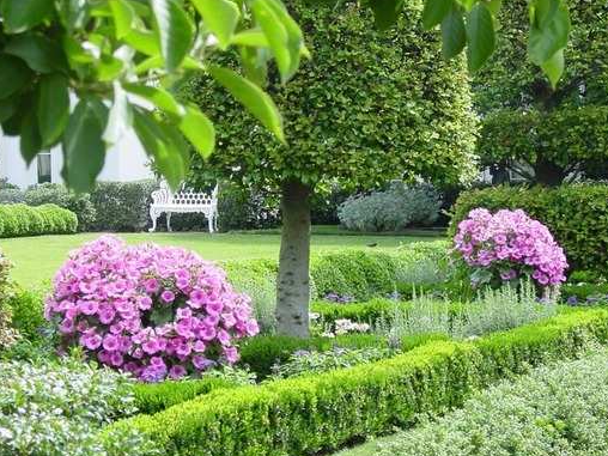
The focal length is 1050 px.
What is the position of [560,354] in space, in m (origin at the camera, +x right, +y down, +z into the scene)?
(1.89, 0.93, 7.75)

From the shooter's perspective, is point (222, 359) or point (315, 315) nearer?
point (222, 359)

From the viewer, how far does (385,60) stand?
24.5 feet

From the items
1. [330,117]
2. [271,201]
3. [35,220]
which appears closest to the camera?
[330,117]

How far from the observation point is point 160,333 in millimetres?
5994

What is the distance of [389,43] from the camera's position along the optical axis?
7545 millimetres

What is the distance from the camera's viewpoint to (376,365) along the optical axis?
627 centimetres

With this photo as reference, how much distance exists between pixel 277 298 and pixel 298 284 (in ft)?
0.95

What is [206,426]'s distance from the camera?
4.89 metres

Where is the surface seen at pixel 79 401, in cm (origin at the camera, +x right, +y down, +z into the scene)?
(-77, 59, 360)

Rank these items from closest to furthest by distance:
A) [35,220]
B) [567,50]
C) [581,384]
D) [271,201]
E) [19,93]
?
[19,93] < [581,384] < [271,201] < [567,50] < [35,220]

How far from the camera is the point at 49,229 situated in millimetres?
21624

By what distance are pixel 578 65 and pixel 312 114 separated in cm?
492

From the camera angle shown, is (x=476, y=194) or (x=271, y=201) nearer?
(x=271, y=201)

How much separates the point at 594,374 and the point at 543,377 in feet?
0.89

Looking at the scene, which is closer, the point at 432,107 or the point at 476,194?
the point at 432,107

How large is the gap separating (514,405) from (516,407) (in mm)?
29

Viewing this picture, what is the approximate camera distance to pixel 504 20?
36.6ft

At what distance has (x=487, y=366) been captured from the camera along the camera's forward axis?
7.01 meters

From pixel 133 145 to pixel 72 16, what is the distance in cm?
2618

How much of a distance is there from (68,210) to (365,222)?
671 centimetres

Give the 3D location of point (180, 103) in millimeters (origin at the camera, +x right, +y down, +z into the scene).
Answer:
(-121, -121, 1020)

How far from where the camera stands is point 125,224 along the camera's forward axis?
24365 mm
